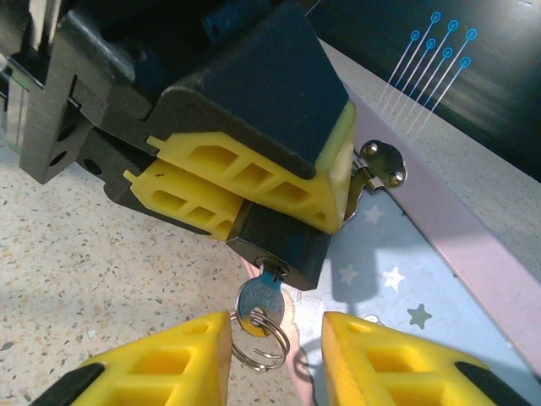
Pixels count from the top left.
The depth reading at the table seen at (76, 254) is 20.3 centimeters.
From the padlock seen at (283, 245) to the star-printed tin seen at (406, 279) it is 4.3 centimeters.
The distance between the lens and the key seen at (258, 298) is 9.9 centimeters.
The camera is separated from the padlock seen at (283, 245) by 9.6 centimeters.
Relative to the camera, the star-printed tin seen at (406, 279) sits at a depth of 10.7 centimeters.
